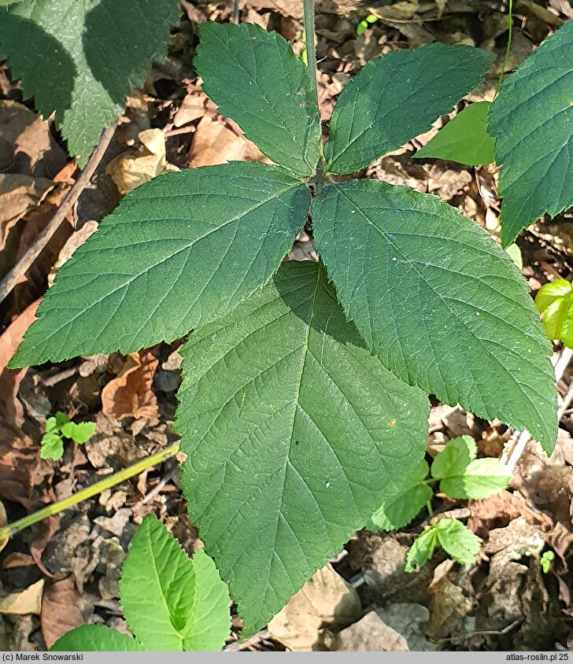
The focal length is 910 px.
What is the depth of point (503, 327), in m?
0.19
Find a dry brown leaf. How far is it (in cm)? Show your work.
Location: (316, 610)
Endpoints: (279, 640), (348, 584)
Size in the image = sqrt((348 - 279)^2 + (640 - 584)^2) = 89 px
True size ≈ 3.1 cm
Depth = focal length * true size / size in the image = 910 * 3.1 / 89 = 31.7 cm
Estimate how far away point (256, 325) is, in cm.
21.9
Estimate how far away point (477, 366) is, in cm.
19.0
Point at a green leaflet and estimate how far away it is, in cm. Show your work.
Location: (290, 438)
Endpoints: (258, 627), (308, 265)
Size in the image = sqrt((308 - 258)^2 + (627 - 265)^2) = 365 px
True size ≈ 8.6 cm
Depth = focal length * true size / size in the image = 910 * 8.6 / 365 = 21.4 cm
